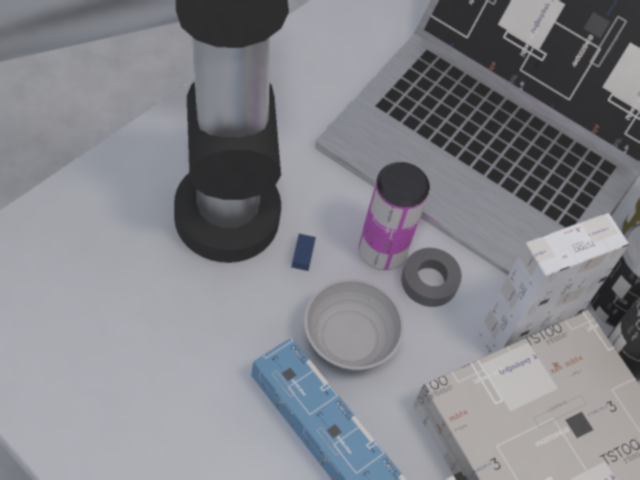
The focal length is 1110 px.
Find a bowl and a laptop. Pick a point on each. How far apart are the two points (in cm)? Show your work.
Bowl: pixel (354, 324), depth: about 114.7 cm
Laptop: pixel (505, 117), depth: about 129.5 cm
Gap across the image: about 29.1 cm
Depth gap = 129.5 - 114.7 = 14.8 cm
Distance = sqrt(gap across the image^2 + depth gap^2) = sqrt(29.1^2 + 14.8^2) = 32.6 cm
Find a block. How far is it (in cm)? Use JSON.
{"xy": [303, 252], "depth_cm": 117.3}
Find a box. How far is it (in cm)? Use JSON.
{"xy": [553, 280], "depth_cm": 100.8}
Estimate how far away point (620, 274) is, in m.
1.117
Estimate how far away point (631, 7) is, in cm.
123.2
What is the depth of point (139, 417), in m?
1.075
